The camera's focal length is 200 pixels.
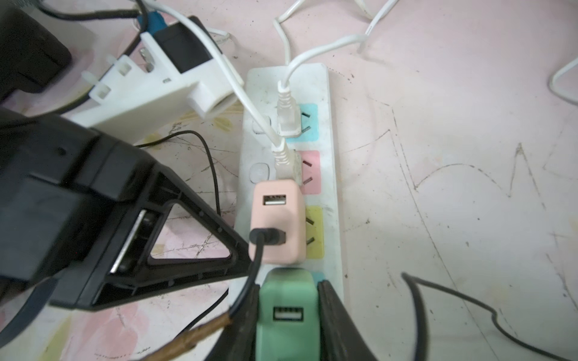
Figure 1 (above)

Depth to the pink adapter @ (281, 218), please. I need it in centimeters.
Roughly 10.6 cm.
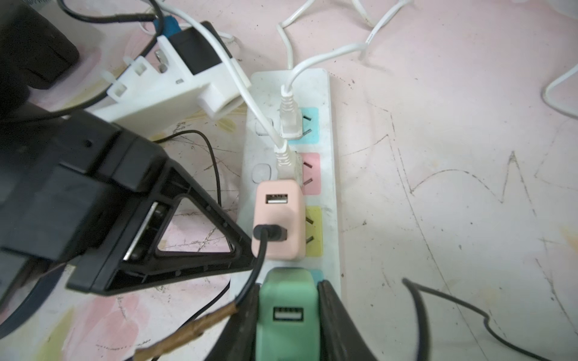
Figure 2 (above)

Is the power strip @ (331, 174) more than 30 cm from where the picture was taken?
Nope.
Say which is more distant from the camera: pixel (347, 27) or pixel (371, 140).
Pixel (347, 27).
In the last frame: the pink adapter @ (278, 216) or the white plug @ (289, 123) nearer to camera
The pink adapter.
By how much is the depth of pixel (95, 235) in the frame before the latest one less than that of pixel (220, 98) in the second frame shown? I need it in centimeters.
3.3 cm.
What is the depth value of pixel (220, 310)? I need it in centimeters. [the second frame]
Roughly 7.9 cm.
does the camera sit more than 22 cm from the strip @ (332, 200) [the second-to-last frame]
Nope.
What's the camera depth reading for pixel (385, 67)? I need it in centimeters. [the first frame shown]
Roughly 21.9 cm.
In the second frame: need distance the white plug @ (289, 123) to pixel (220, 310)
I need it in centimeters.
Roughly 12.6 cm.
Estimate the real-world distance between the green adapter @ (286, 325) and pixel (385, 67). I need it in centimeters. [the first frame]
Roughly 24.2 cm.
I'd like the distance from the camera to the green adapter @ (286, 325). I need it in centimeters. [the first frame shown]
Roughly 8.0 cm.
